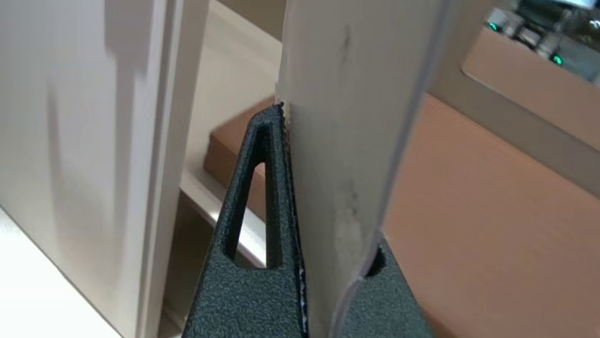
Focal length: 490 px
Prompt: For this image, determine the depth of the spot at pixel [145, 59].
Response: 51 centimeters

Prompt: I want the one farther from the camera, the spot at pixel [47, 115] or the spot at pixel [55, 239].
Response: the spot at pixel [55, 239]

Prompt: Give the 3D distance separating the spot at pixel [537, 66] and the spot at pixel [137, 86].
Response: 67 centimeters

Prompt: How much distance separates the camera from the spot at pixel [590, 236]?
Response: 82 centimeters

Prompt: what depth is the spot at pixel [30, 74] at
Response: 70 centimeters

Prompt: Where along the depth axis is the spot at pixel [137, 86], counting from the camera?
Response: 54 centimeters

